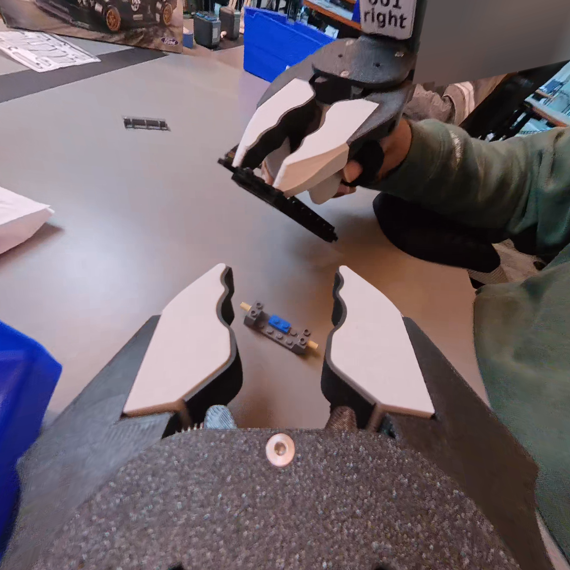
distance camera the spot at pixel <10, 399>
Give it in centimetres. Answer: Approximately 8.5 cm.
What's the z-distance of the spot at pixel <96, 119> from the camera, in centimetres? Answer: Approximately 28.1 cm.
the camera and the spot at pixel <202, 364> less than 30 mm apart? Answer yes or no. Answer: No.
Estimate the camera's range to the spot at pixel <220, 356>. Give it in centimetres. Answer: Approximately 7.3 cm.
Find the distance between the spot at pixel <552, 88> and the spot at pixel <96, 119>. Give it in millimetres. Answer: Approximately 6529 mm.
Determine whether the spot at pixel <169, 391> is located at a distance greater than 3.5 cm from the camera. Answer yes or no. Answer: Yes.
